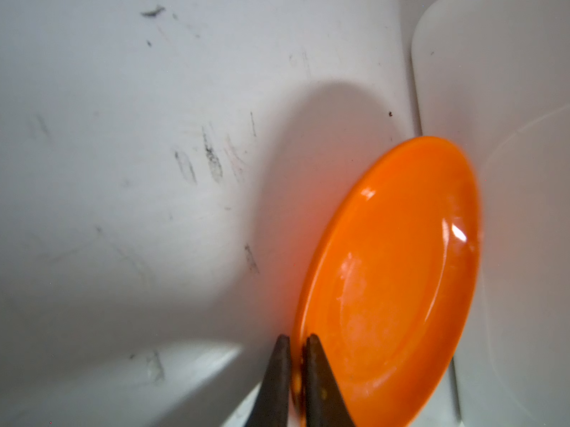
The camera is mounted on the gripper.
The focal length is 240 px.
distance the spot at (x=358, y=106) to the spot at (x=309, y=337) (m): 0.110
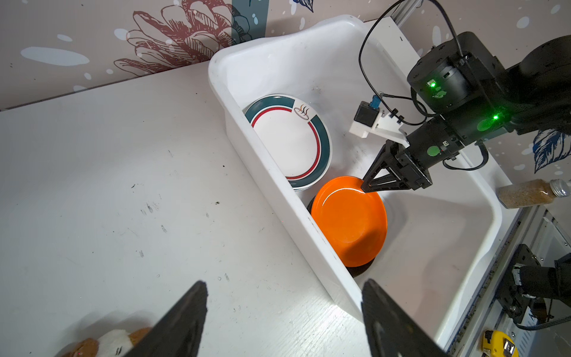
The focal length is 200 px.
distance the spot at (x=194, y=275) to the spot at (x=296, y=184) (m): 0.206
